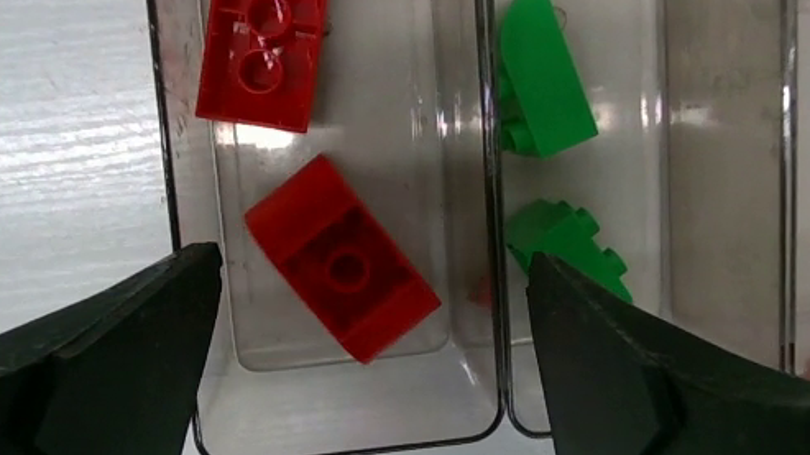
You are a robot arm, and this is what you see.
(1) Down or up in the picture: which way must the green lego @ [544, 105] go to end up at the red lego @ [314, 229]?
Solution: Down.
(2) Horizontal centring check: should the green lego @ [544, 105] move left or right, with the camera held still?
Solution: Left.
(3) From the camera's view, to reach the green lego @ [544, 105], which way must the red lego @ [314, 229] travel horizontally?
Solution: Right.
